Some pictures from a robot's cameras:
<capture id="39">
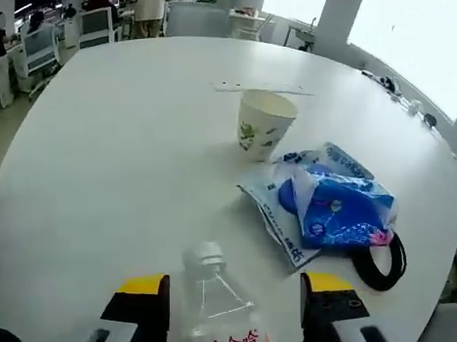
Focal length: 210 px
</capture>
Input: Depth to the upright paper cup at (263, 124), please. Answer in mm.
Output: 232
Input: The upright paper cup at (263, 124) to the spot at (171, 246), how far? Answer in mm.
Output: 166
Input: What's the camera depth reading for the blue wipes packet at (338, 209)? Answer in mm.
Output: 213
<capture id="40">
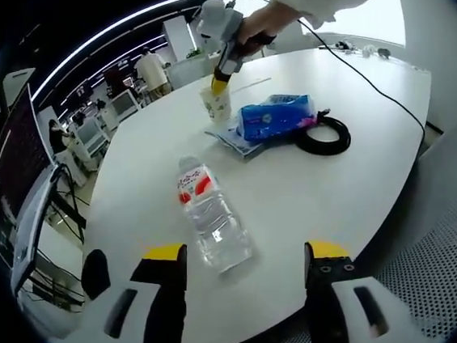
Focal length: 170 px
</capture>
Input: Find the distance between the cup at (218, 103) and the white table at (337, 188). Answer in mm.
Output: 286
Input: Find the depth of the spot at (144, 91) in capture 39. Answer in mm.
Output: 374
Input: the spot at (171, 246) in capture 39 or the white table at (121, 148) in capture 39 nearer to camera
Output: spot at (171, 246) in capture 39
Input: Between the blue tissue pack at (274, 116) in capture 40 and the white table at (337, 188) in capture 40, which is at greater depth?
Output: blue tissue pack
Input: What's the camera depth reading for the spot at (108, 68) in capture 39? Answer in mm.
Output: 457
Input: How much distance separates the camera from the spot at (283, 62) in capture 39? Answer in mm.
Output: 704
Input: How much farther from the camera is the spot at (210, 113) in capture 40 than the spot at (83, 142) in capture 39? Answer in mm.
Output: 121
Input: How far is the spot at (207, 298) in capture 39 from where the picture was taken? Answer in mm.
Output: 117
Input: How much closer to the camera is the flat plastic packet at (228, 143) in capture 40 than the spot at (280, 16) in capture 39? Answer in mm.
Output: 2753
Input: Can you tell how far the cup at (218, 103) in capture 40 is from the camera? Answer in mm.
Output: 352
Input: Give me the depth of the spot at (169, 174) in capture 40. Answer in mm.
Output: 319
